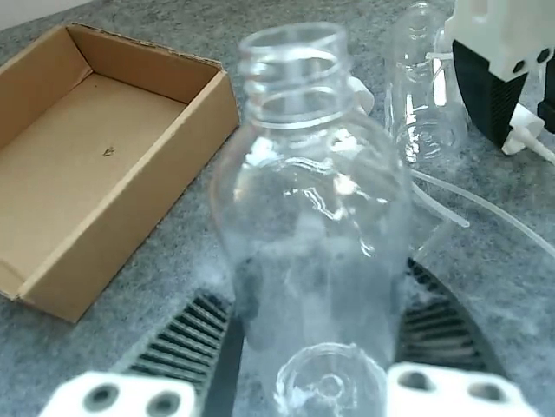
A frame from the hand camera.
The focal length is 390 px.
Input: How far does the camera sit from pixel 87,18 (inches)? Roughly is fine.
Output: 14in
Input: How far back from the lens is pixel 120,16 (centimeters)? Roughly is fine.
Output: 36cm
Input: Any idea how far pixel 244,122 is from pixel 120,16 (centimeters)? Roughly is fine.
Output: 20cm
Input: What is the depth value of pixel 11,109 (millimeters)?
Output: 274mm
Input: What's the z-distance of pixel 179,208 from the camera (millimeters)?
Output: 230mm
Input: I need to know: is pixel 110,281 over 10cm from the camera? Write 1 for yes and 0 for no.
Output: 1
